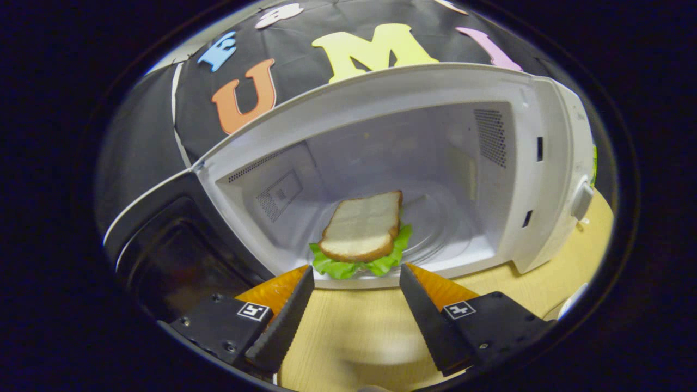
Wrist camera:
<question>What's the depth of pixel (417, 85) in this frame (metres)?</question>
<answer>approximately 0.074 meters</answer>
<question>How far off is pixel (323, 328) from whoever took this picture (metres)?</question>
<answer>approximately 0.151 meters</answer>
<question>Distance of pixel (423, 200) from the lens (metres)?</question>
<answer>approximately 0.277 meters</answer>
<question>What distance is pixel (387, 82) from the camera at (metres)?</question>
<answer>approximately 0.077 meters</answer>
